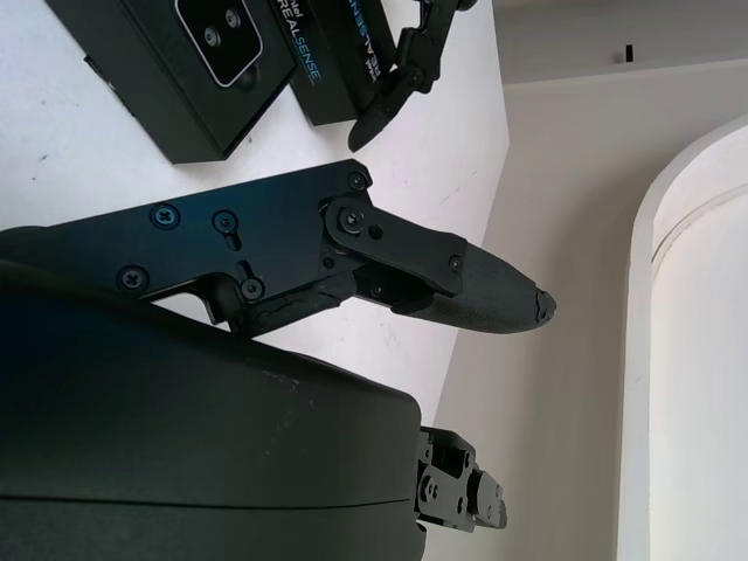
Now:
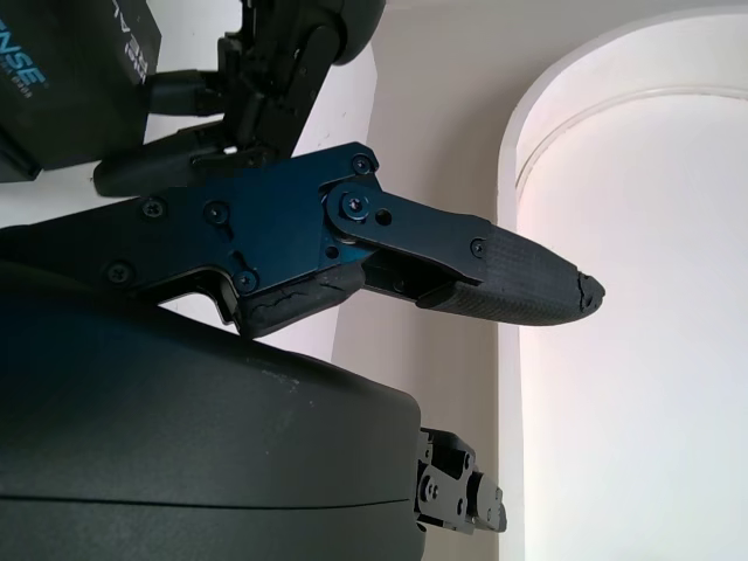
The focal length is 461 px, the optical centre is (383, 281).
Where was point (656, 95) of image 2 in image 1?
out of view
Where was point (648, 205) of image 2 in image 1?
out of view
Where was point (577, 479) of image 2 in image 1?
out of view
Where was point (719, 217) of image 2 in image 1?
out of view
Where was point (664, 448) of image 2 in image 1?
out of view
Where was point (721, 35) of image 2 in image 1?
out of view
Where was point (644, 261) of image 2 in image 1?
out of view
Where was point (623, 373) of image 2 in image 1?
out of view
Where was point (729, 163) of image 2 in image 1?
out of view
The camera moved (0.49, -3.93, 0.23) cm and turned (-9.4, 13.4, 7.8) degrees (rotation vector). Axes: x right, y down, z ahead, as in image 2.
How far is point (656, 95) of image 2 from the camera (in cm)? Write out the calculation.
In image 1: out of view, so can't triangulate
Depth by eye ≈ 71.1 cm
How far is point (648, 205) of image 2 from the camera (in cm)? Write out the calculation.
In image 1: out of view, so can't triangulate
Depth by eye ≈ 67.1 cm
